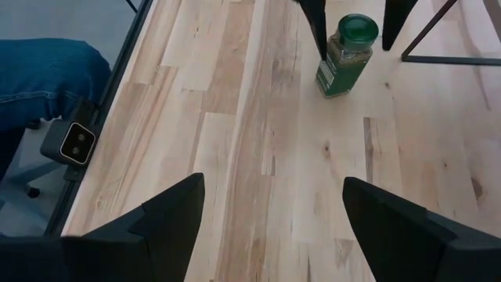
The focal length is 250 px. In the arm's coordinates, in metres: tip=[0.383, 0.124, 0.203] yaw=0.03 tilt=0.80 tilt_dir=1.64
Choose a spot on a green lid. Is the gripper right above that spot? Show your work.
Green lid: at (357, 27)
Where the gripper would land: (269, 235)
Error right in the picture ≈ 0.102 m
Error up in the picture ≈ 0.204 m
Picture right, in the arm's axes = (cos(yaw), sin(yaw)) = (cos(0.03), sin(0.03)) = (1.000, 0.030)
Picture up, in the arm's axes = (-sin(yaw), cos(yaw)) = (-0.030, 1.000)
Move = error right × picture right + error up × picture up = 0.102 × (1.000, 0.030) + 0.204 × (-0.030, 1.000) = (0.096, 0.207) m
Goal = tip + move = (0.383, 0.124) + (0.096, 0.207) = (0.479, 0.331) m
Distance to move = √(0.096² + 0.207²) = 0.228 m
Lined up (within 0.02 m)? 0.228 ≥ 0.02, so no
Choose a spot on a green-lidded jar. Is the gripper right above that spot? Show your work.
Green-lidded jar: at (350, 42)
Where the gripper would land: (269, 235)
Error right in the picture ≈ 0.093 m
Error up in the picture ≈ 0.187 m
Picture right, in the arm's axes = (cos(yaw), sin(yaw)) = (cos(0.03), sin(0.03)) = (1.000, 0.030)
Picture up, in the arm's axes = (-sin(yaw), cos(yaw)) = (-0.030, 1.000)
Move = error right × picture right + error up × picture up = 0.093 × (1.000, 0.030) + 0.187 × (-0.030, 1.000) = (0.087, 0.190) m
Goal = tip + move = (0.383, 0.124) + (0.087, 0.190) = (0.470, 0.314) m
Distance to move = √(0.087² + 0.190²) = 0.209 m
Lined up (within 0.02 m)? 0.209 ≥ 0.02, so no
